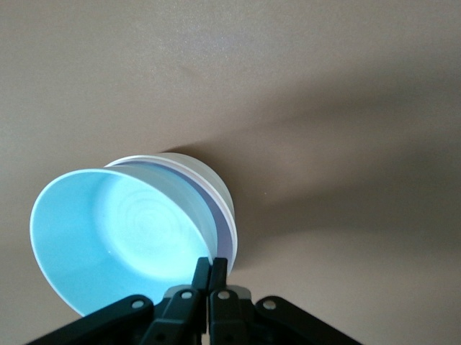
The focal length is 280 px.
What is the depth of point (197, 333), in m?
0.116
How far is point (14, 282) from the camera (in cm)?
32.6
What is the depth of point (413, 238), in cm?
21.3
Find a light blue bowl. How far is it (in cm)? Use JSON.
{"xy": [122, 231], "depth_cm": 20.3}
